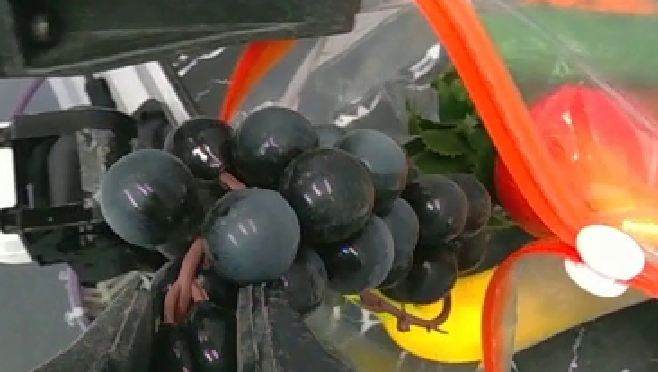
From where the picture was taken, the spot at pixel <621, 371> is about 38.3 cm away.
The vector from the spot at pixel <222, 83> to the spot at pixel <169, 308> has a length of 40.5 cm.
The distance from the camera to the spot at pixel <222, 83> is 53.0 cm.
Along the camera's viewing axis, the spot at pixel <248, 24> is 18.0 cm out.
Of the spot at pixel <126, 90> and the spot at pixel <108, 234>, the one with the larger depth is the spot at pixel <126, 90>.
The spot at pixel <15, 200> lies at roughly 37.8 cm from the camera.
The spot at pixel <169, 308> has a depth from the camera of 13.7 cm.
